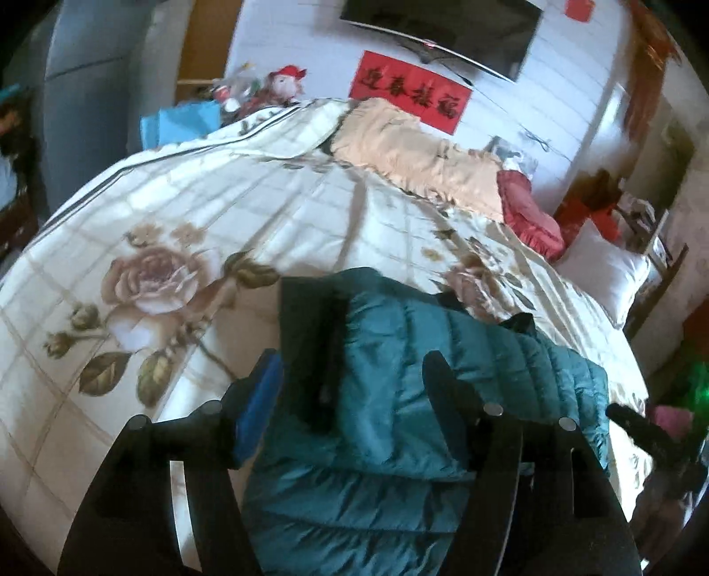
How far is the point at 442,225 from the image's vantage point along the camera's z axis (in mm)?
541

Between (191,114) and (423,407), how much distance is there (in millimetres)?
956

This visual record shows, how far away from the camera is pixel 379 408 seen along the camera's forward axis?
157 mm

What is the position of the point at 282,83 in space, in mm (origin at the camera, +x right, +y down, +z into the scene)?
(-278, -845, 858)

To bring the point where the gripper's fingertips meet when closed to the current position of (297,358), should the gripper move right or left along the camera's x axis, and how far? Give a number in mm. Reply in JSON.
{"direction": "left", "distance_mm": 41}

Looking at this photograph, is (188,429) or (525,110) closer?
(188,429)

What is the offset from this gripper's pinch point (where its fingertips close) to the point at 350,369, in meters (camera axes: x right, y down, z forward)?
(0.000, 0.015, 0.036)

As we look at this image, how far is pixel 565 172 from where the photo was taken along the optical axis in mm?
914

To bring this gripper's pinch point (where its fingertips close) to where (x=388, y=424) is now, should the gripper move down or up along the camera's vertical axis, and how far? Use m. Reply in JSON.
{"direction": "down", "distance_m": 0.049}

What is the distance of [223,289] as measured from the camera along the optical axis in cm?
27.5

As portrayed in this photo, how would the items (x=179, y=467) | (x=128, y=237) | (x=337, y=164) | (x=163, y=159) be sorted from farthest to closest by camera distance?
(x=337, y=164) > (x=163, y=159) > (x=128, y=237) > (x=179, y=467)

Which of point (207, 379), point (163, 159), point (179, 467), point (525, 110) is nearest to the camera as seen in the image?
point (179, 467)

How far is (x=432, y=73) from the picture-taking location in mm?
825

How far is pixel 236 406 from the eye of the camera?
2.94 inches

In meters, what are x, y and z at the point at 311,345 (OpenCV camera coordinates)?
(-0.030, 0.043, 0.206)

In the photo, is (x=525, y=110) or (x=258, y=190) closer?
(x=258, y=190)

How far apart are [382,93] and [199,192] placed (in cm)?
92.8

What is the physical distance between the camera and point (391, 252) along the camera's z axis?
427 millimetres

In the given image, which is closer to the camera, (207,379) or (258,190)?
(207,379)

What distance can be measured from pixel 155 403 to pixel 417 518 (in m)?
0.228

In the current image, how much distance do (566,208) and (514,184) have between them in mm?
373

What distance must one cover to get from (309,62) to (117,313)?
47.16 inches

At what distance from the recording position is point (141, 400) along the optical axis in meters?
0.169

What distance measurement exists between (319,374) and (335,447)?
56mm

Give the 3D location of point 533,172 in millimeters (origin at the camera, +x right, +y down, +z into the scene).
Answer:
(845, -543, 966)

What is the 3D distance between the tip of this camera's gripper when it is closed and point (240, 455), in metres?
0.074

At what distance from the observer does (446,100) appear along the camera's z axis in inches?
35.29
